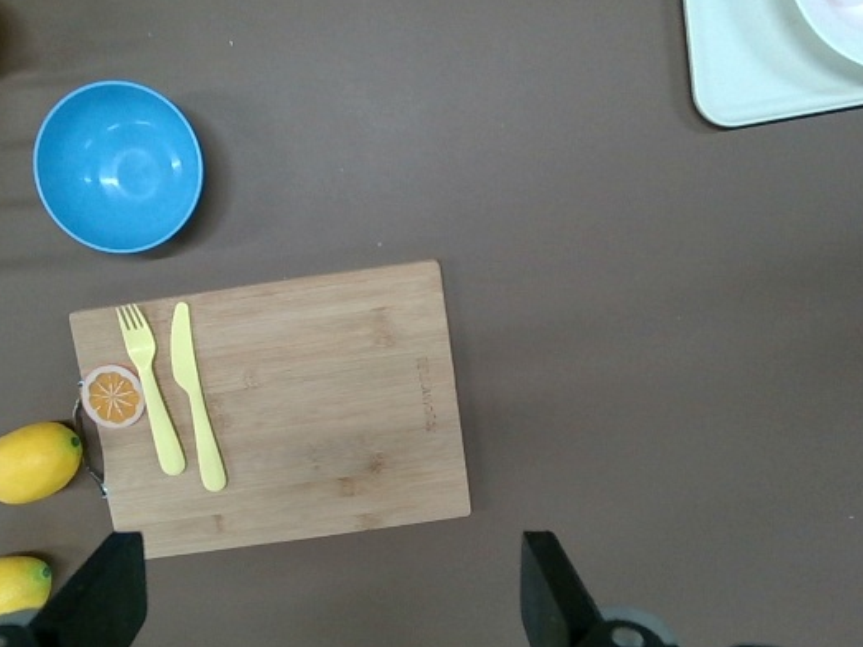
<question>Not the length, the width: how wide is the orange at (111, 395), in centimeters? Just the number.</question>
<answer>5.5</answer>
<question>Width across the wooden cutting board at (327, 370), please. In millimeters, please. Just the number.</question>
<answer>323</answer>
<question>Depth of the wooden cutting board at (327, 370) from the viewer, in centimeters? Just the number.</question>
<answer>56.7</answer>
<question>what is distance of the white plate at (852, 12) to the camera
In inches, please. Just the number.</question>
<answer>21.3</answer>
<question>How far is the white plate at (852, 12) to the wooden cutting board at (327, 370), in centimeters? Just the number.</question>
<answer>54.4</answer>
